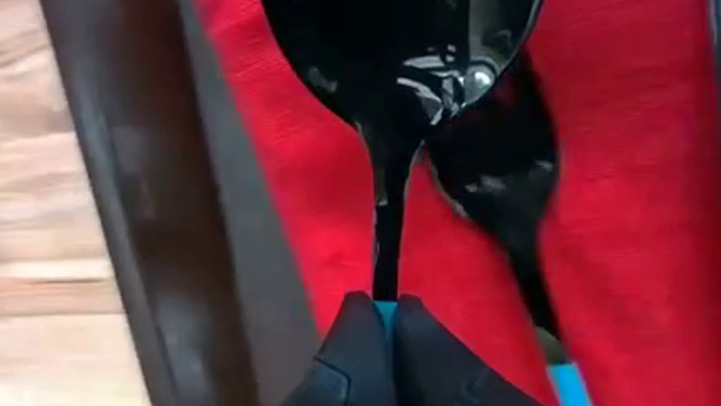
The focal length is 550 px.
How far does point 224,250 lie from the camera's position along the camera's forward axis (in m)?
0.141

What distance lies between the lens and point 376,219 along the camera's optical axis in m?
0.095

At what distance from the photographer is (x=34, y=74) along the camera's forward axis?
145 mm

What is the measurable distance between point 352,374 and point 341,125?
0.057 metres

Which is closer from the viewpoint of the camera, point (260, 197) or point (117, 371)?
point (260, 197)

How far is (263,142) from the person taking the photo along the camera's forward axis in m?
0.119

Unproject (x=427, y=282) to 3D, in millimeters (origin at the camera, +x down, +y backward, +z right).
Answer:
(17, -117, 14)

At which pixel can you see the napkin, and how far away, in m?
[614,144], 0.097 m

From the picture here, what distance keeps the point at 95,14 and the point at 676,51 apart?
0.369ft

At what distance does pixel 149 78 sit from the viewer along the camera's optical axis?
12.5cm

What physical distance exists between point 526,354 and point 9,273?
0.525 ft

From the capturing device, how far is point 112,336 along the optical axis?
0.546 ft

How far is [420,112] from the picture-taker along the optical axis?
87mm

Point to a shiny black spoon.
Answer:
[398, 7]

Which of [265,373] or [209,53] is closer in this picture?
[209,53]

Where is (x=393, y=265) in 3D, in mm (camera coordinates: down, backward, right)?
(11, -98, 6)

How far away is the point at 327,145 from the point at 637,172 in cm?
5.9

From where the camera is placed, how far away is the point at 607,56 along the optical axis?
9.3 cm

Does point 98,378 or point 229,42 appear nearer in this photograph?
point 229,42
